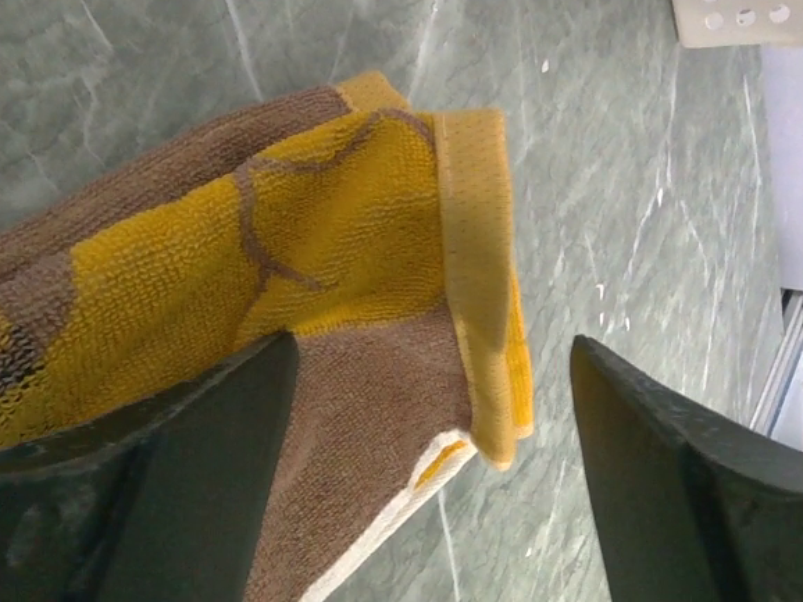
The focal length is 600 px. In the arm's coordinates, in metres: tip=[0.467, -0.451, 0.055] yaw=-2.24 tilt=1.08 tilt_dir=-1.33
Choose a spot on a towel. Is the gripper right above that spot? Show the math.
Towel: pixel (311, 220)
Going straight down, the gripper lands at: (387, 333)
Gap right in the image ≈ -0.025 m
Gap up in the image ≈ 0.030 m
Image right, in the arm's axes = (cos(yaw), sin(yaw)) = (cos(-2.24), sin(-2.24)) = (-0.620, -0.784)
Image up, in the arm's axes = (-sin(yaw), cos(yaw)) = (0.784, -0.620)
Move = gap right × image right + gap up × image up = -0.025 × (-0.620, -0.784) + 0.030 × (0.784, -0.620) = (0.039, 0.001) m
Target = tip + move = (0.467, -0.451) + (0.039, 0.001) = (0.506, -0.450) m
Distance to move = √(0.039² + 0.001²) = 0.039 m
Lined up (within 0.02 m)? 0.039 ≥ 0.02, so no
